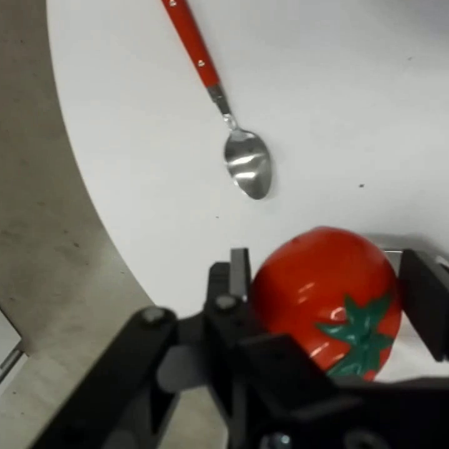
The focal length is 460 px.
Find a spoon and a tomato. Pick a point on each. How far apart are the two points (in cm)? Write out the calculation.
Spoon: at (247, 156), depth ≈ 41.8 cm
Tomato: at (324, 300), depth ≈ 14.9 cm
Difference in the image plane ≈ 8.9 cm
Depth difference = 41.8 - 14.9 = 26.9 cm
Total distance = √(difference in the image plane² + depth difference²) = √(8.9² + 26.9²) = 28.3 cm
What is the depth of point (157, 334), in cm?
10.9
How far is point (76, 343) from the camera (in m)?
1.579
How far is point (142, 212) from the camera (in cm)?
47.8
